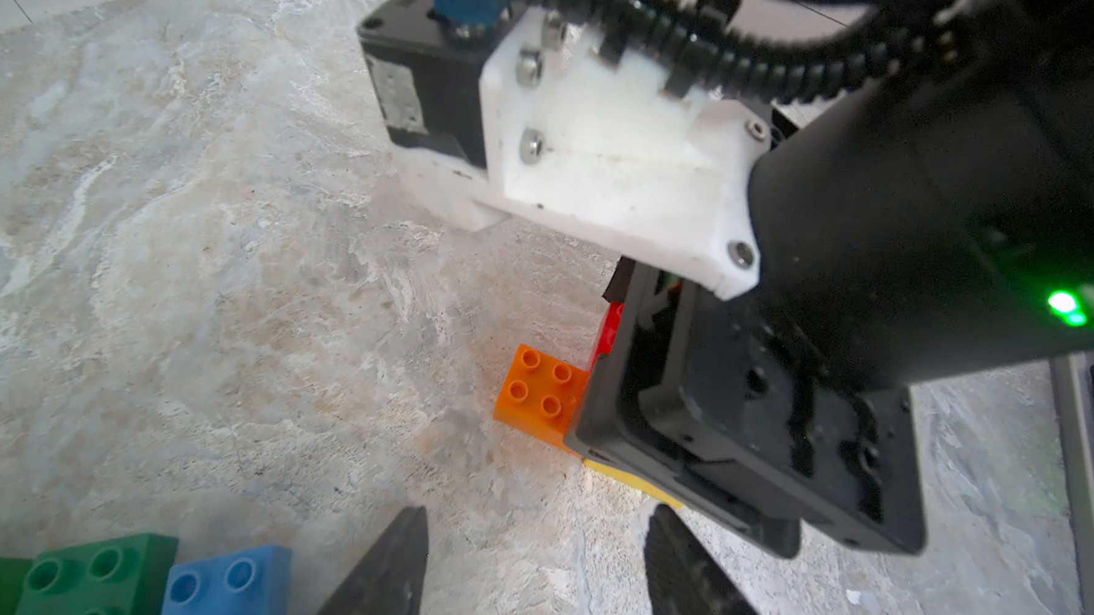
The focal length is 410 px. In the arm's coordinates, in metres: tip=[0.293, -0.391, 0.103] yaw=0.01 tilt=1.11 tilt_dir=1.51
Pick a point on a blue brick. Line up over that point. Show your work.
Blue brick: pixel (228, 593)
Spot straight below the gripper: (506, 557)
Offset right in the image ~ -0.095 m
Offset up in the image ~ -0.012 m
Image right, in the arm's axes = (cos(yaw), sin(yaw)) = (cos(0.01), sin(0.01)) = (1.000, 0.010)
Image up, in the arm's axes = (-sin(yaw), cos(yaw)) = (-0.010, 1.000)
Move = offset right * image right + offset up * image up = -0.095 * (1.000, 0.010) + (-0.012) * (-0.010, 1.000) = (-0.095, -0.013) m
Goal = tip + move = (0.293, -0.391) + (-0.095, -0.013) = (0.198, -0.404) m
Length of the move = sqrt((-0.095)**2 + (-0.013)**2) = 0.096 m
Already lined up (within 0.02 m)? 0.096 >= 0.02, so no
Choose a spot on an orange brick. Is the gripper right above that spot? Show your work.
Orange brick: pixel (544, 385)
Spot straight below the gripper: (506, 557)
Offset right in the image ~ 0.014 m
Offset up in the image ~ 0.063 m
Image right, in the arm's axes = (cos(yaw), sin(yaw)) = (cos(0.01), sin(0.01)) = (1.000, 0.010)
Image up, in the arm's axes = (-sin(yaw), cos(yaw)) = (-0.010, 1.000)
Move = offset right * image right + offset up * image up = 0.014 * (1.000, 0.010) + 0.063 * (-0.010, 1.000) = (0.013, 0.063) m
Goal = tip + move = (0.293, -0.391) + (0.013, 0.063) = (0.306, -0.328) m
Length of the move = sqrt(0.013**2 + 0.063**2) = 0.064 m
Lined up (within 0.02 m)? 0.064 >= 0.02, so no
